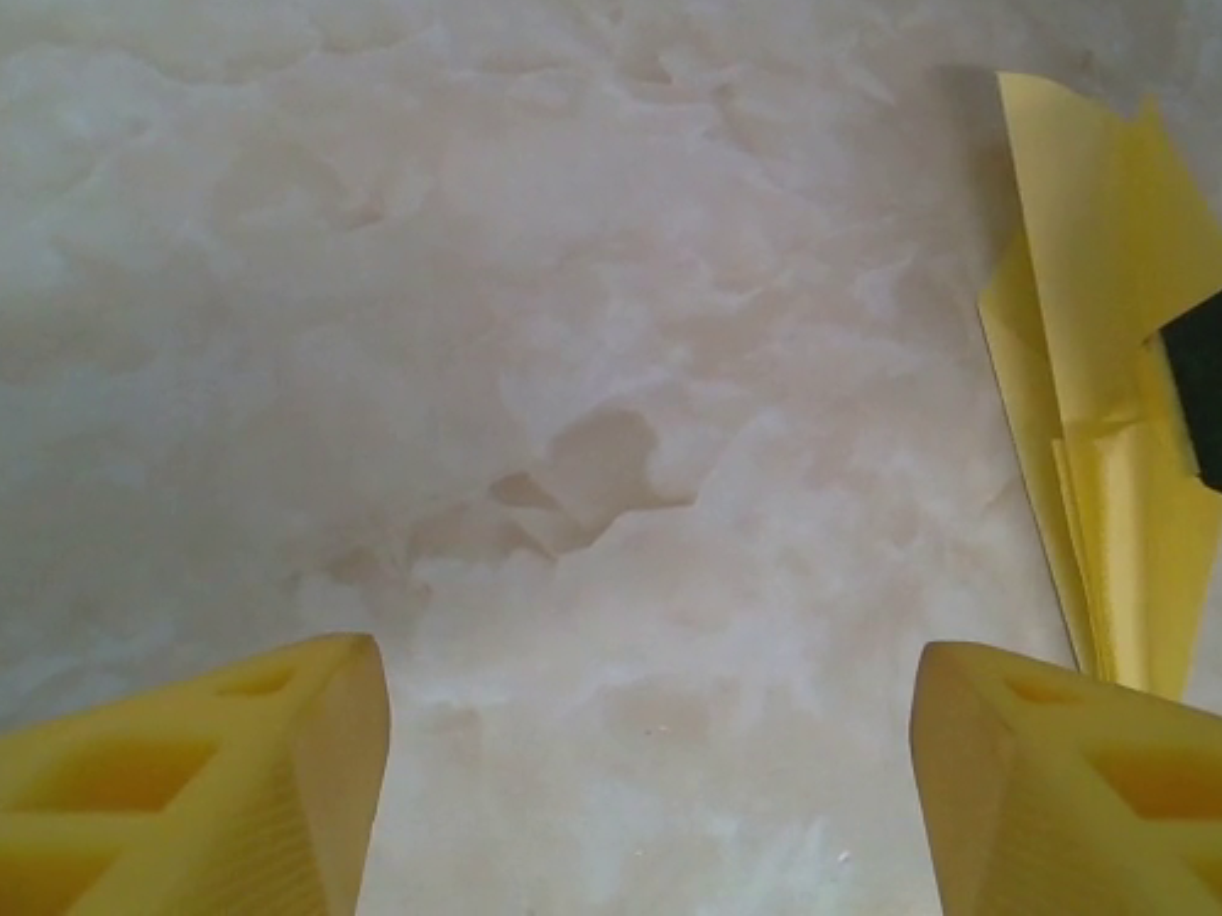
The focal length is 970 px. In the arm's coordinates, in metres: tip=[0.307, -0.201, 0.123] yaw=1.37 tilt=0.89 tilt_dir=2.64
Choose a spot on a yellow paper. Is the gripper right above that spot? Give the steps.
Yellow paper: at (1125, 248)
Where the gripper would land: (453, 705)
Error right in the image ~ 0.188 m
Error up in the image ~ 0.130 m
Image right, in the arm's axes = (cos(yaw), sin(yaw)) = (cos(1.37), sin(1.37)) = (0.199, 0.980)
Image up, in the arm's axes = (-sin(yaw), cos(yaw)) = (-0.980, 0.199)
Move = error right * image right + error up * image up = 0.188 * (0.199, 0.980) + 0.130 * (-0.980, 0.199) = (-0.090, 0.210) m
Goal = tip + move = (0.307, -0.201) + (-0.090, 0.210) = (0.217, 0.009) m
Distance to move = sqrt((-0.090)**2 + 0.210**2) = 0.228 m
Lined up (within 0.02 m)? 0.228 >= 0.02, so no
